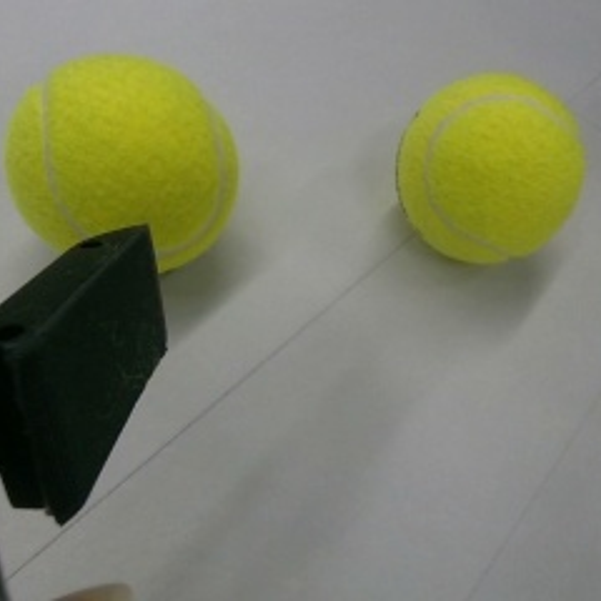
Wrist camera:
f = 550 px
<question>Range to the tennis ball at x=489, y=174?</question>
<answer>169 millimeters or so.</answer>
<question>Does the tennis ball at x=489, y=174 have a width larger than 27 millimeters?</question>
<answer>Yes.</answer>
